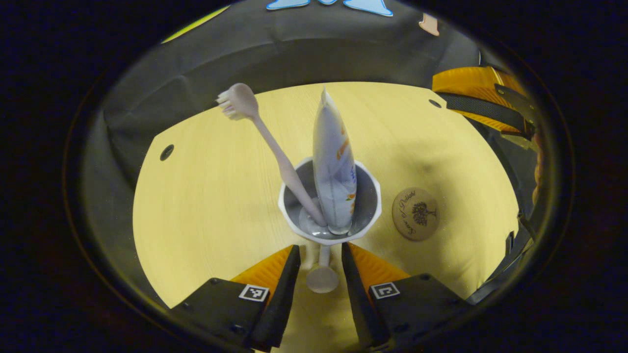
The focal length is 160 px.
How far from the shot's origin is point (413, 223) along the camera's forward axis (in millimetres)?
213

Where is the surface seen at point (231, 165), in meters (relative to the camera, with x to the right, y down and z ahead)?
(-0.158, -0.031, 0.269)

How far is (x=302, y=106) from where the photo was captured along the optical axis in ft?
1.18

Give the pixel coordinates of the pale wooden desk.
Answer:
(206,206)

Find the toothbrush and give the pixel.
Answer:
(274, 152)

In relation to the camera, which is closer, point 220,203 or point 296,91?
point 220,203

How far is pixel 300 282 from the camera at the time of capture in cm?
17.2

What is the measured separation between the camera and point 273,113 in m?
0.35

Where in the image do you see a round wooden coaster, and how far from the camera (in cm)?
(415,214), 22.1 cm

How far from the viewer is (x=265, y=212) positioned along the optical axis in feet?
0.74

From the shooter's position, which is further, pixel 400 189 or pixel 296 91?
pixel 296 91

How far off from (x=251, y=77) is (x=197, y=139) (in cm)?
28.7

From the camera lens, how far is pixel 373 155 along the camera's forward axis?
11.03 inches

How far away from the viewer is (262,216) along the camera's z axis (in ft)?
0.73

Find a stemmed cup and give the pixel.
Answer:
[368, 201]

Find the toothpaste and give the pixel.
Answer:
(333,162)

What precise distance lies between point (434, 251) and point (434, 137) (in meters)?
0.32

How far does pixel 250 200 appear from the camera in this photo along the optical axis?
0.23 metres

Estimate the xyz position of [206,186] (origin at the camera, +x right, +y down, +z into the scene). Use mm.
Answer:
(-203, 14, 245)

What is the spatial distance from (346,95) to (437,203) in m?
0.40

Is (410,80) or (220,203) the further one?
(410,80)

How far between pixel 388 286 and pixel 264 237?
0.616 feet
